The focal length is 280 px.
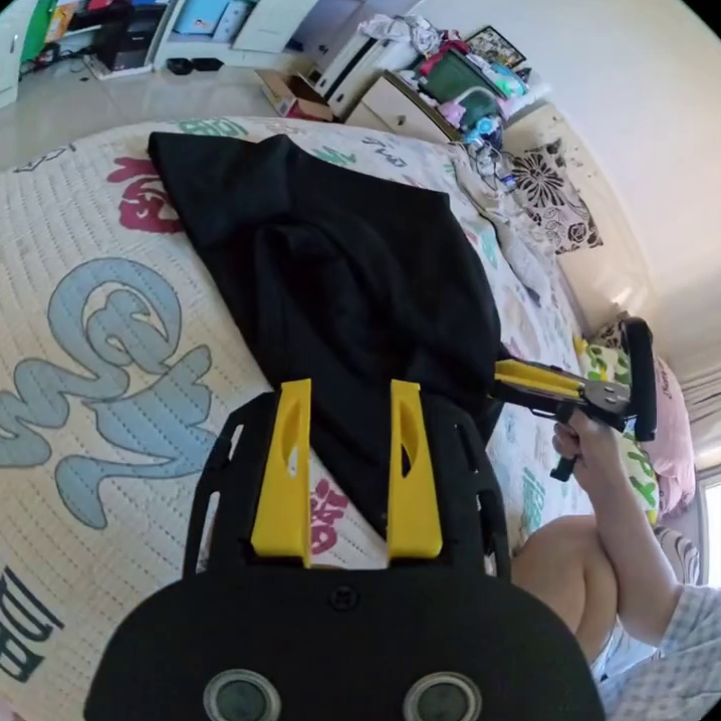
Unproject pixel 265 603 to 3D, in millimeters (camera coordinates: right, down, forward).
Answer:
(-19, 48, 41)

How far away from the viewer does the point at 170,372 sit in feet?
0.549

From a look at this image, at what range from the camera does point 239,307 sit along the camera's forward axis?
0.212 m

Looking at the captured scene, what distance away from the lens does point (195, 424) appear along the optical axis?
167 millimetres

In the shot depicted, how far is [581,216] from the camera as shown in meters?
1.236

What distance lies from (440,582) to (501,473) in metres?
0.388

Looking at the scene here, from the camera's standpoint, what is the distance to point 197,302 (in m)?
0.195

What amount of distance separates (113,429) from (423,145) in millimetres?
1095

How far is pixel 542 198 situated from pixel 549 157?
0.920 feet

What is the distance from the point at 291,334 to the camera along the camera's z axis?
222 mm

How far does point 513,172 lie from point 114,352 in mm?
1817

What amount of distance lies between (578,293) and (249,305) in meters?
2.266

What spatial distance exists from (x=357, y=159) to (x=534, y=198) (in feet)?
4.487

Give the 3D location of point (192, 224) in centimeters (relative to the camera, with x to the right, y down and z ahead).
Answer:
(-14.1, -11.7, 19.9)

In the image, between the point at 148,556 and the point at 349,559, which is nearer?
the point at 148,556

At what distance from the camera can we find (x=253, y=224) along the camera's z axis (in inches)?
9.02

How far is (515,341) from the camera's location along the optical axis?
0.580m

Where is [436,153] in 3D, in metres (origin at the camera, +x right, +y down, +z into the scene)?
(0.274, -0.743, 0.842)

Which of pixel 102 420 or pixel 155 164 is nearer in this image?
pixel 102 420

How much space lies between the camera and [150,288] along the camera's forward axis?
17.3cm

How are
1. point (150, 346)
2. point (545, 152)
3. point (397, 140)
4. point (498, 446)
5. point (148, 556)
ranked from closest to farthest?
point (148, 556), point (150, 346), point (498, 446), point (397, 140), point (545, 152)

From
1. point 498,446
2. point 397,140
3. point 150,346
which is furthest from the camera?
point 397,140

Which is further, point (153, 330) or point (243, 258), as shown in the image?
point (243, 258)
